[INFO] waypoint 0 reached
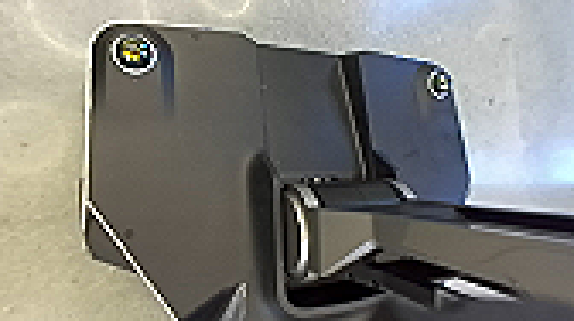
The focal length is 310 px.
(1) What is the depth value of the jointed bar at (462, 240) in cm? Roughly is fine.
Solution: Looks like 24 centimeters.
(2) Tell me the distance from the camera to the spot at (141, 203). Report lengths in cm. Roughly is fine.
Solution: It's about 39 centimeters away.
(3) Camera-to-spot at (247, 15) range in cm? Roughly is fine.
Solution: Maybe 79 centimeters.
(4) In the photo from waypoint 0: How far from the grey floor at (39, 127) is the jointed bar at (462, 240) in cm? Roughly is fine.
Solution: About 75 centimeters apart.
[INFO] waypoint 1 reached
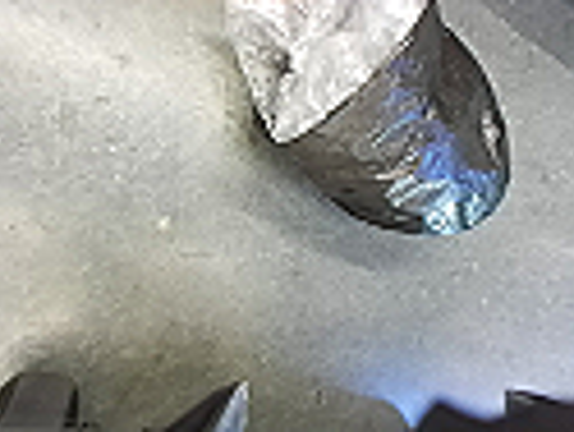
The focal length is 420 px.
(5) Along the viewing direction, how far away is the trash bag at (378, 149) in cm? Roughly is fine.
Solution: That's 46 centimeters.
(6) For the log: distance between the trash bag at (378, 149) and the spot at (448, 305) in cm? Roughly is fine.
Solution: Best guess: 45 centimeters.
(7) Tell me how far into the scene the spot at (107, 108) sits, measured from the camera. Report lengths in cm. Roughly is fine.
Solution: Approximately 53 centimeters.
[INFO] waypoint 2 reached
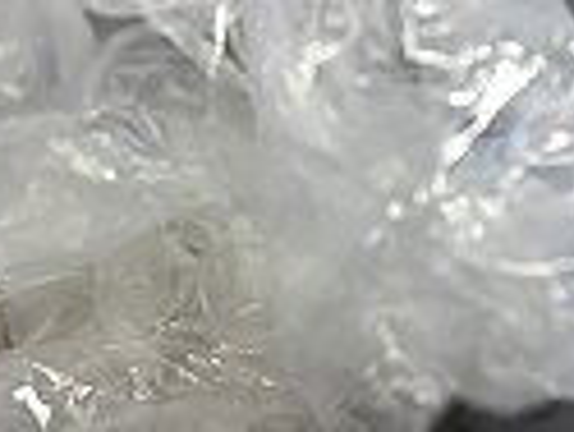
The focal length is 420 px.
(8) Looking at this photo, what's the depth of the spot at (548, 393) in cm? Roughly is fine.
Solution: The camera is 8 centimeters from the spot at (548, 393).
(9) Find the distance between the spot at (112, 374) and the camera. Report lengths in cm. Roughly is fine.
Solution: 18 centimeters from the camera.
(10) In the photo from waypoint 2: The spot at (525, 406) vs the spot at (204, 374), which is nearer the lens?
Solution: The closer one is the spot at (525, 406).
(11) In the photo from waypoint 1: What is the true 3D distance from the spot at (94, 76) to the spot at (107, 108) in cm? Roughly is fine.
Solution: That's roughly 4 centimeters.
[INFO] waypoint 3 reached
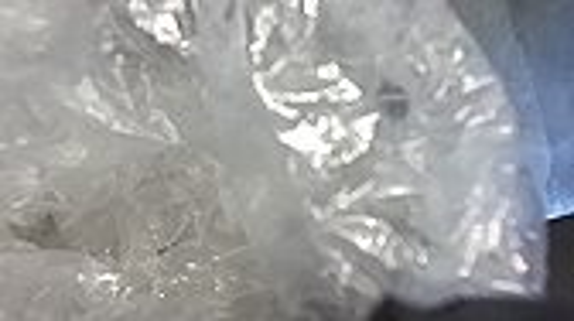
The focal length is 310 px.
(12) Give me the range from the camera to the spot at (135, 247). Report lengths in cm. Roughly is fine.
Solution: Maybe 18 centimeters.
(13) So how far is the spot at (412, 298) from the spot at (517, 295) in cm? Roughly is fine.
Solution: 5 centimeters
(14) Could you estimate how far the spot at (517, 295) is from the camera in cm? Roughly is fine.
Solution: 11 centimeters.
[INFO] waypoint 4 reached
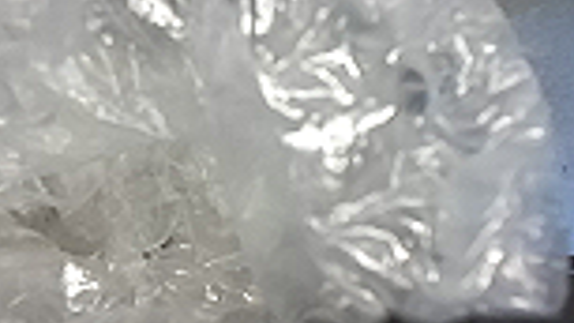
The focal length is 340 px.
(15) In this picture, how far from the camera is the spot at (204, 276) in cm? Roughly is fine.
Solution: It's about 17 centimeters away.
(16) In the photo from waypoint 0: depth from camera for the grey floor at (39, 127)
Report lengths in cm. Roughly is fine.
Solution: Roughly 62 centimeters.
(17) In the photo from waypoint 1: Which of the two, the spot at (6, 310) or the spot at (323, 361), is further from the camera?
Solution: The spot at (323, 361) is the more distant one.
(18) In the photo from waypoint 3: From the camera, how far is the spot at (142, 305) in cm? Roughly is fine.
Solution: Roughly 18 centimeters.
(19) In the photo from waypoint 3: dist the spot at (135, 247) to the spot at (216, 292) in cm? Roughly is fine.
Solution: I get 6 centimeters.
